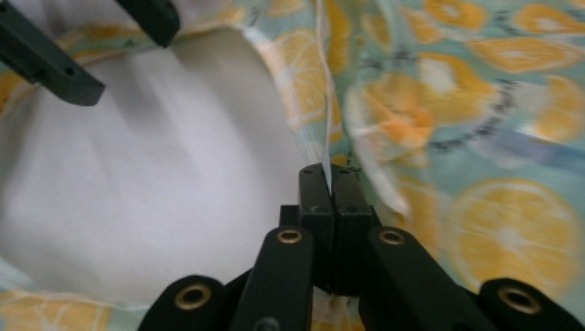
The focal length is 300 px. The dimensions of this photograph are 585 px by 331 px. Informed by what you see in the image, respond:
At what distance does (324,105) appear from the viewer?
4.64 inches

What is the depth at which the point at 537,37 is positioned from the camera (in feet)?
0.637

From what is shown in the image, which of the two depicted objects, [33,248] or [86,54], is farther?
[86,54]

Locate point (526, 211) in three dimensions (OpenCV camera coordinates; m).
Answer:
(0.105, 0.021, 0.134)

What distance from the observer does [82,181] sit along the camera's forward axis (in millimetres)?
156

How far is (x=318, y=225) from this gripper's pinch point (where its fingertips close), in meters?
0.037

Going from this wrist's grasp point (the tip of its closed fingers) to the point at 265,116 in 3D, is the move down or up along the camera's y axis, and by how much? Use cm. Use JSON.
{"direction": "up", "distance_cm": 3.5}

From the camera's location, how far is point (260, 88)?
0.186 meters

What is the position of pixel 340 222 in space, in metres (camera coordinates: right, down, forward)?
(0.012, 0.015, 0.076)

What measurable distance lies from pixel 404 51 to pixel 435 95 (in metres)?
0.035

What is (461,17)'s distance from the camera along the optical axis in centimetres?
20.3

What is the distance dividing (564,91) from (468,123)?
0.207ft

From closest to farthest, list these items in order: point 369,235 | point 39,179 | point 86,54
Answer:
point 369,235 → point 39,179 → point 86,54

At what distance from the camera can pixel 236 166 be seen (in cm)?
16.1

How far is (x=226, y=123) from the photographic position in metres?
0.174

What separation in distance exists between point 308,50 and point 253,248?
0.094 m

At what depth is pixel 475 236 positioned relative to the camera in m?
0.130

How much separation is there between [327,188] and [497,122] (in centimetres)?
12.8

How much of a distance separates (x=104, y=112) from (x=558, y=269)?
236 mm

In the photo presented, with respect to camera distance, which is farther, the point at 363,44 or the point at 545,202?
the point at 363,44

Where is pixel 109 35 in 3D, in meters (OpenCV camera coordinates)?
(-0.124, -0.089, 0.202)

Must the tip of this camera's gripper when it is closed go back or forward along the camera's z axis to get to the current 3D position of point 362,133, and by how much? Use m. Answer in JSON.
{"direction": "forward", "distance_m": 0.038}

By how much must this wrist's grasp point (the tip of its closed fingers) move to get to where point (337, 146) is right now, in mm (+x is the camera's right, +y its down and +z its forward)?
(10, -14, 11)

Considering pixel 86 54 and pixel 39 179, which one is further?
pixel 86 54

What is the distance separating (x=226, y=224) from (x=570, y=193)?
0.160 m

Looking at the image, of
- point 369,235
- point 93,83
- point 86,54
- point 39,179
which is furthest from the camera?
point 86,54

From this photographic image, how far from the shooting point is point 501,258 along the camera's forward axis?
12.2 centimetres
